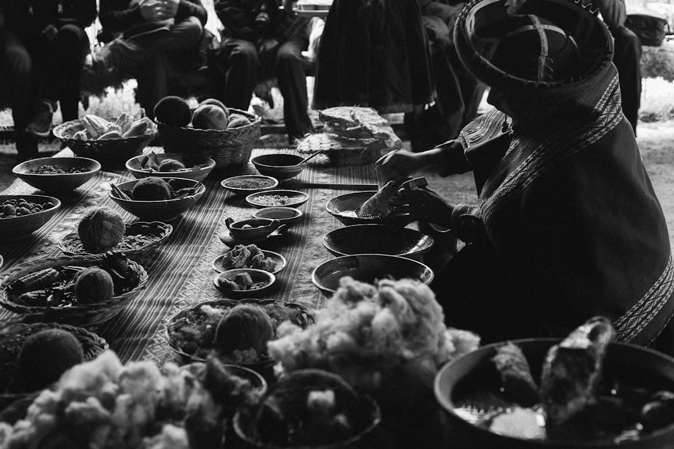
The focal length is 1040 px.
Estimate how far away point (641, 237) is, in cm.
241.3
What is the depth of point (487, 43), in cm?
237.1
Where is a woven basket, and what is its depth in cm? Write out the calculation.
Position in the image: (225, 305)
Edge pixels: (166, 330), (313, 322)
Apparent size = √((313 - 166)² + (330 - 322)²) = 147 px
True size ≈ 31.4 cm
Distance from the camera = focal length · true size / apparent size = 1040 · 31.4 / 147 = 222.1 cm
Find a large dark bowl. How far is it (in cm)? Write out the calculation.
Position in the image: (368, 270)
Edge pixels: (311, 274), (430, 268)
Apparent size = √((430 - 311)² + (274 - 268)²) = 119 px
True size ≈ 27.9 cm
Distance from the camera = focal length · true size / apparent size = 1040 · 27.9 / 119 = 243.8 cm
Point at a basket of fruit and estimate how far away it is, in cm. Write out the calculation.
Position in the image: (207, 130)
Edge pixels: (156, 118), (254, 142)
Apparent size = √((254 - 156)² + (142 - 118)²) = 101 px
True size ≈ 34.4 cm
Distance from the camera = focal length · true size / apparent size = 1040 · 34.4 / 101 = 354.2 cm
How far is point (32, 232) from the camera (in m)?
2.841
